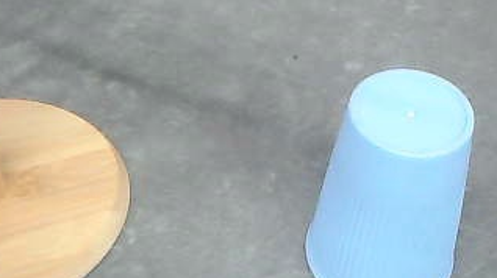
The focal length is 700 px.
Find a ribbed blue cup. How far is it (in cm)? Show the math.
Position in the image: (383, 228)
Opposite edges: (325, 180), (462, 202)
Size in pixels = sqrt((462 - 325)^2 + (202 - 180)^2) = 139 px
Real size ≈ 6.8 cm
Distance from the camera = focal length * real size / size in pixels = 700 * 6.8 / 139 = 34.2 cm
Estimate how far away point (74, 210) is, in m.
0.38
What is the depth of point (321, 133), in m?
0.46
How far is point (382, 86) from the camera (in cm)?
32.6
